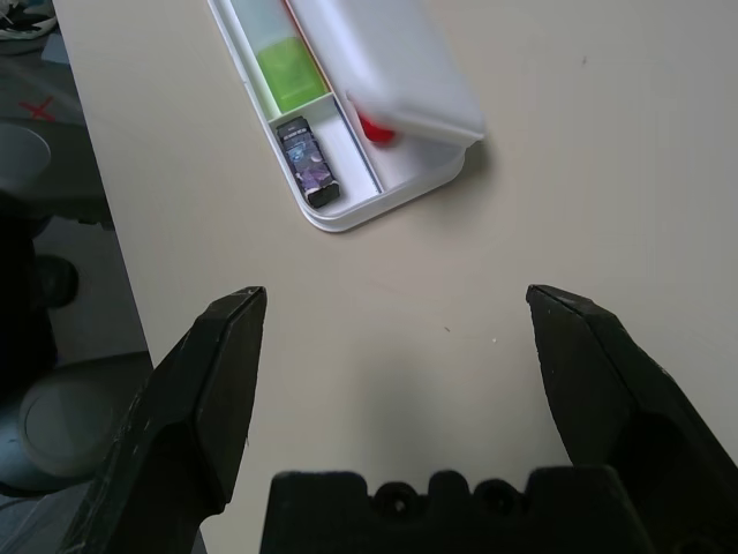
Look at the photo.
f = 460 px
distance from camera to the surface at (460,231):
21 centimeters
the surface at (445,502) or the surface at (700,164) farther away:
the surface at (700,164)
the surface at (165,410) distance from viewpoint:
8 centimeters
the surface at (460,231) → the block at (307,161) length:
8 centimeters
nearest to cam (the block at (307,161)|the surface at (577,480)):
the surface at (577,480)
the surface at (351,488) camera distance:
6 centimeters
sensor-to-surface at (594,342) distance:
9 centimeters
